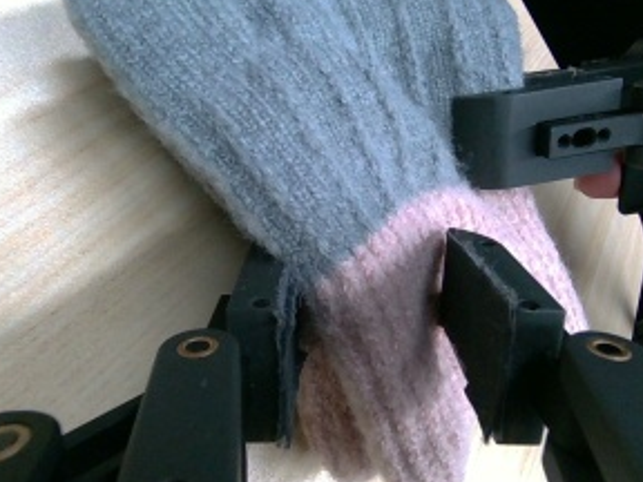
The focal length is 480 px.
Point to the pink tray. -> I don't see the pink tray anywhere in the frame.
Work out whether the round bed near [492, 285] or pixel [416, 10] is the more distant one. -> I don't see the round bed anywhere in the frame.
